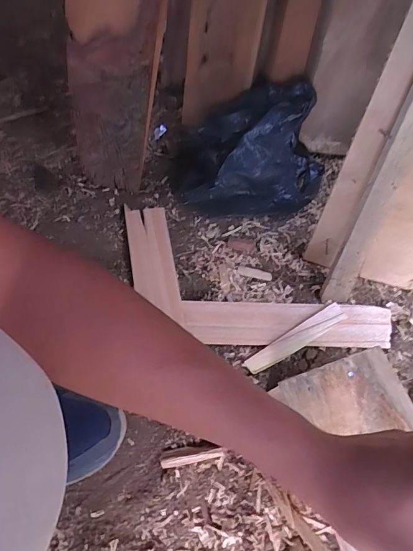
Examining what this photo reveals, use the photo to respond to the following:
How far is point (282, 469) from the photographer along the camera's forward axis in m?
0.25

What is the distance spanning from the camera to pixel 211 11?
0.55 metres

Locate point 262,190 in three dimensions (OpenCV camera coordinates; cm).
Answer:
(8.2, -12.5, 58.5)

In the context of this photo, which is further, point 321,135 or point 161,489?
point 321,135

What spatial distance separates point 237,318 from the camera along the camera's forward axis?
0.54 meters

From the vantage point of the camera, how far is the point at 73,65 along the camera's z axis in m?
0.53

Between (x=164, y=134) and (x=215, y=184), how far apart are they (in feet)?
0.56

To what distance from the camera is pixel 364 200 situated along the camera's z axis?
1.548 feet

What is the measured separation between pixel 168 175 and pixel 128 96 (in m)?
0.15

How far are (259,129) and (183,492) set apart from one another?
0.47 meters

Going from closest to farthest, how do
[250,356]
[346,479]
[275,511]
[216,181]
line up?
[346,479]
[275,511]
[250,356]
[216,181]

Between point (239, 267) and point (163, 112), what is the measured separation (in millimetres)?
322

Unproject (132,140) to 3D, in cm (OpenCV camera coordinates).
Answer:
(-10.3, -18.8, 55.4)

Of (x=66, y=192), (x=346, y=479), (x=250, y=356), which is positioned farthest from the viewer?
(x=66, y=192)

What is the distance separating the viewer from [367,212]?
0.48m

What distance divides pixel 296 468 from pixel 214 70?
22.14 inches

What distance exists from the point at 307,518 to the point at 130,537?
0.20 m

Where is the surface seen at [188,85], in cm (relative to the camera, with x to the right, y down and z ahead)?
(-2.9, -30.4, 63.9)

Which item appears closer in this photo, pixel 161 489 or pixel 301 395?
pixel 301 395

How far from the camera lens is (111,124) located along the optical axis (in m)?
0.56

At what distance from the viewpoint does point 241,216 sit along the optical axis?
1.971 feet

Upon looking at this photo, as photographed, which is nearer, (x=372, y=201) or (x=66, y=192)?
(x=372, y=201)

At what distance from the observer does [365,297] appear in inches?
22.00
